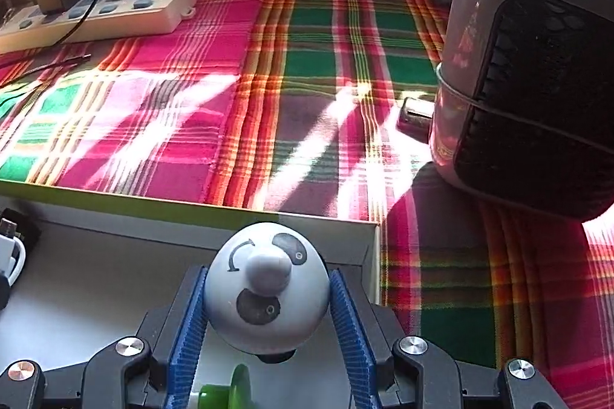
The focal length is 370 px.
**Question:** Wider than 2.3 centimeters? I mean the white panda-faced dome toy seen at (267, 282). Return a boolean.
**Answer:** true

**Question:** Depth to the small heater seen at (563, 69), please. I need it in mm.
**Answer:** 100 millimeters

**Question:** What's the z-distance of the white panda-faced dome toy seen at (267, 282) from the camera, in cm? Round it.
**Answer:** 10 centimeters

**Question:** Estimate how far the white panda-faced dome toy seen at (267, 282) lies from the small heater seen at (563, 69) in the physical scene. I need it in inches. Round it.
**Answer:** 5 inches

